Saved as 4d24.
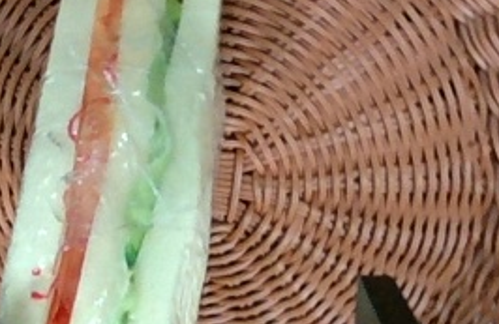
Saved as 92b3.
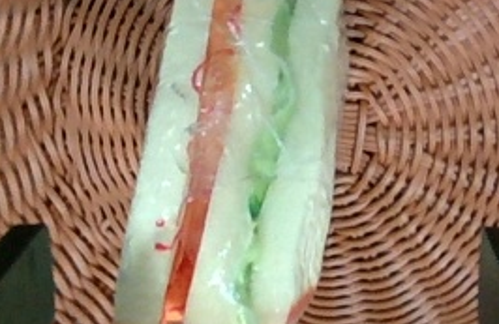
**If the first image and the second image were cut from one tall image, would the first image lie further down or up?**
up

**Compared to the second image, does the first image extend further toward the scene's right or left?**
right

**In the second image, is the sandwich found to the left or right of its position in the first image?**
right

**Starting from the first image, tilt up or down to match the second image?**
down

